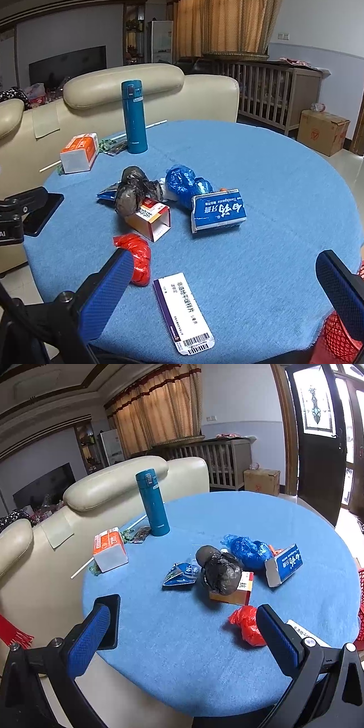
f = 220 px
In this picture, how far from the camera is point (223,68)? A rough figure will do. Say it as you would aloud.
Eight feet.

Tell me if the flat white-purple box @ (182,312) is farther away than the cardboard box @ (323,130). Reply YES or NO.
NO.

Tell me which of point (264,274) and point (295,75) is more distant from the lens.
Point (295,75).

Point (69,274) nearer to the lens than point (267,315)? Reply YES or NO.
NO.

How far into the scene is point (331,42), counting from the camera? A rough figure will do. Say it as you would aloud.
Five feet.

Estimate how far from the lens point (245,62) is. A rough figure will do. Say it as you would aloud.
Seven feet.

